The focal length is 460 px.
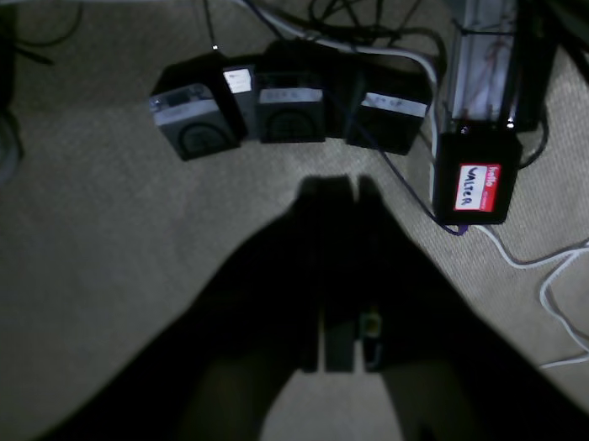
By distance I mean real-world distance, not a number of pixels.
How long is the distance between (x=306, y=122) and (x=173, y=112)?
0.553 feet

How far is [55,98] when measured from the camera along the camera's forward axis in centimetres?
65.7

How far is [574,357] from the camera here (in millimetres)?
964

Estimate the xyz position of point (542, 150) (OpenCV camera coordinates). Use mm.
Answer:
(371, -104, 653)

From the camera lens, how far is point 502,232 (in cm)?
76.5

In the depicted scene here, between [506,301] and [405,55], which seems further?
[506,301]

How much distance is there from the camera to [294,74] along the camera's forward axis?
1.810ft

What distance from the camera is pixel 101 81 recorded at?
24.83 inches

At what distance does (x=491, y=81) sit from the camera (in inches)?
19.33

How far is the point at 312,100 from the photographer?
56.4cm

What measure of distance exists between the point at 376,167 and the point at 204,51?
28.9cm

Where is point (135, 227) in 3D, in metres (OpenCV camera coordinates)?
(-0.268, 0.011, 0.801)

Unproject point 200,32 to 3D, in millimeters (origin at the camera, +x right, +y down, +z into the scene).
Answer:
(-114, -232, 568)

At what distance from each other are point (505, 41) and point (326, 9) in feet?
0.665

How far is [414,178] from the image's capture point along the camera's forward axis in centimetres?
68.1

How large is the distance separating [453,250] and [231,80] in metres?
0.490

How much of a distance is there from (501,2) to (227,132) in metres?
0.356

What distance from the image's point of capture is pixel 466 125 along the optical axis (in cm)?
53.6

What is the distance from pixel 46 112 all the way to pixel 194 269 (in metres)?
0.347

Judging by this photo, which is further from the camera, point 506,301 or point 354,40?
point 506,301
